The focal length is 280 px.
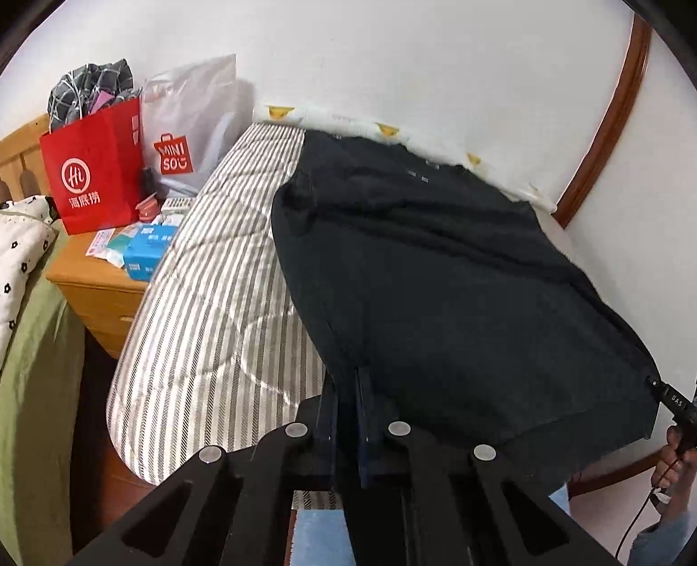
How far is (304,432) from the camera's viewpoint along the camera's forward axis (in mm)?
74

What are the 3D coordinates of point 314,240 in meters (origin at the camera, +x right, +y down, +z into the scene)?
(-0.031, -0.040, 0.254)

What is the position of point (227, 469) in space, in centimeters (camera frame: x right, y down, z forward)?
(-3.5, 5.2, 6.0)

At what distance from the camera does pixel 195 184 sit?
50.2 cm

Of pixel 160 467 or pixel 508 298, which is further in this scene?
pixel 508 298

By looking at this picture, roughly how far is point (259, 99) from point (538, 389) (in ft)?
2.332

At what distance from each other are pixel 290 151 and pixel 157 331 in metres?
0.373

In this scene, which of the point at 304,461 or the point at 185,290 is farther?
the point at 185,290

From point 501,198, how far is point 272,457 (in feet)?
2.017

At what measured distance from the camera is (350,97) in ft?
1.729

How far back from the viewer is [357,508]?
0.299ft

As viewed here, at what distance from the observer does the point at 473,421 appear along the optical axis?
0.167 metres

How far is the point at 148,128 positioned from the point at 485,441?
2.296ft

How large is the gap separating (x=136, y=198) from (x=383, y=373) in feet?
1.940

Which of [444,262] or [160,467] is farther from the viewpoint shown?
[444,262]

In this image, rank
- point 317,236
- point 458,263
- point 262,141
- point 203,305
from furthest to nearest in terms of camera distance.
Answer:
point 262,141 > point 458,263 > point 317,236 > point 203,305

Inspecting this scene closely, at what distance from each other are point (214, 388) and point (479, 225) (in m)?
0.370

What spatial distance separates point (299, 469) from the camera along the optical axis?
0.207 ft

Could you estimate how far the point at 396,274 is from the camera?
0.251 m

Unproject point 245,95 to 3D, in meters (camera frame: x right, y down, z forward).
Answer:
(-0.229, -0.433, 0.491)

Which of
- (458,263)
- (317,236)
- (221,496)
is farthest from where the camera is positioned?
(458,263)

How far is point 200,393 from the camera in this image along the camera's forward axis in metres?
0.154

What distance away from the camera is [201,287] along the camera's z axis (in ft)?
0.688
